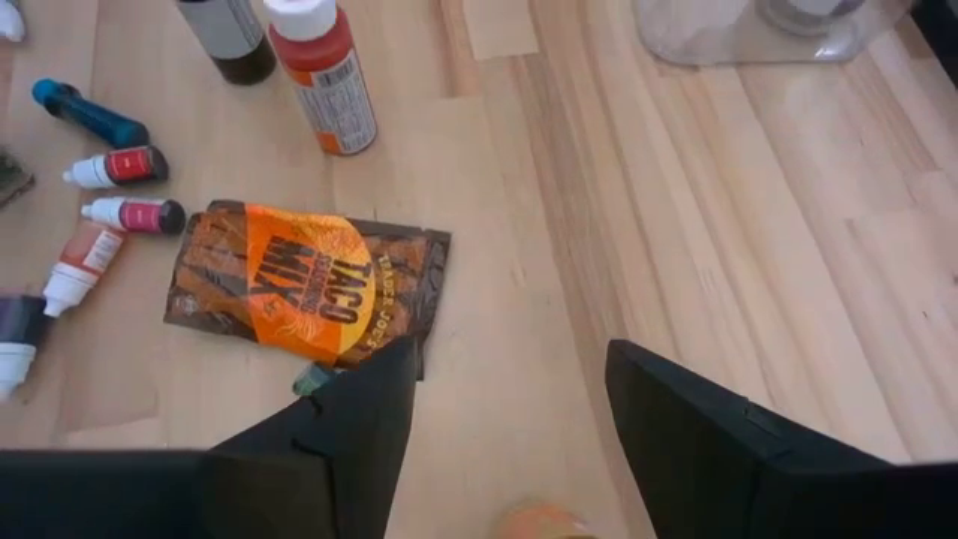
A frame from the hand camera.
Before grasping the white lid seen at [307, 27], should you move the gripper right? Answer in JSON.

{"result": false}

